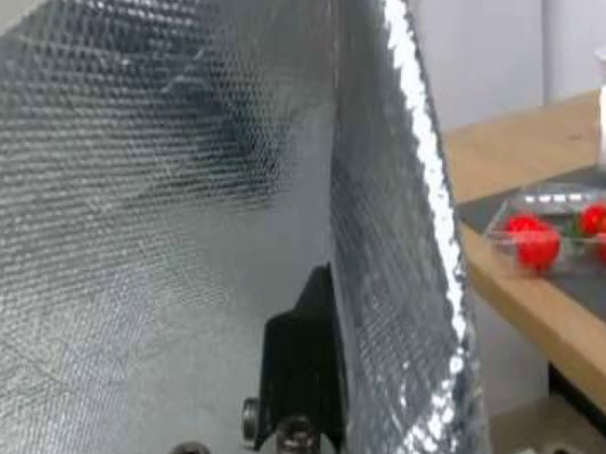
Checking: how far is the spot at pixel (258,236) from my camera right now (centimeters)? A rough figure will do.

Roughly 16 cm.

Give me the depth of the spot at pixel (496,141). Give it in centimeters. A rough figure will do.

Approximately 84 cm.

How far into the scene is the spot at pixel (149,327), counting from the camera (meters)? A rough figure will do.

Somewhere near 0.16 m.

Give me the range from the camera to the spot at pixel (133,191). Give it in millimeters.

152 mm, roughly.

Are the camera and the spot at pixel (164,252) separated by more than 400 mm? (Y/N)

N

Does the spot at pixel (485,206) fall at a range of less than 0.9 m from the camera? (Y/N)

Y

